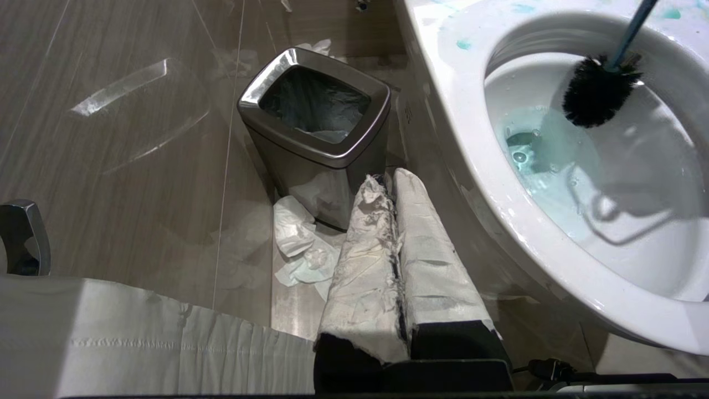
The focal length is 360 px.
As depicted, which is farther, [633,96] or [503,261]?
[633,96]

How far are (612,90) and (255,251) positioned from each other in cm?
61.6

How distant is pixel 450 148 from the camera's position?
1.352ft

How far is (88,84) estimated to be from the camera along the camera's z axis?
0.261 meters

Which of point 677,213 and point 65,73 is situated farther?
point 677,213

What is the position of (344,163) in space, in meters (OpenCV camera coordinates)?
(-0.020, -0.059, 0.547)

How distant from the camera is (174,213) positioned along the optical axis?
1.211 feet

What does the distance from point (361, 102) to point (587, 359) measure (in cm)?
62.4

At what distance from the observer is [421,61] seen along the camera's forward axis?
46.8cm

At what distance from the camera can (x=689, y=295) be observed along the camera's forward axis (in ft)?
1.265

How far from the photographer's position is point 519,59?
1.680ft

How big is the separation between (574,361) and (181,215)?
0.706m

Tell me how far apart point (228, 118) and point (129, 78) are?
0.268 meters

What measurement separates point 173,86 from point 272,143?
0.203 meters

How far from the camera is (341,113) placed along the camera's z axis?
0.678m

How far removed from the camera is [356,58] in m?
1.054

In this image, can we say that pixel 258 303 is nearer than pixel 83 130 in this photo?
No

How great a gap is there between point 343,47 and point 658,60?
2.431 ft

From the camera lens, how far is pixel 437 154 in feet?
1.481

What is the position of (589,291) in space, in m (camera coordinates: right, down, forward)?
(0.210, 0.081, 0.325)

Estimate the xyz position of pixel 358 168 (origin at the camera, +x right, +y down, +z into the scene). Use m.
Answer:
(0.001, -0.056, 0.600)

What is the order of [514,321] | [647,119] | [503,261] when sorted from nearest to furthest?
[503,261]
[647,119]
[514,321]

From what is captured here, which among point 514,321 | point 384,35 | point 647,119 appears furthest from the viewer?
point 384,35
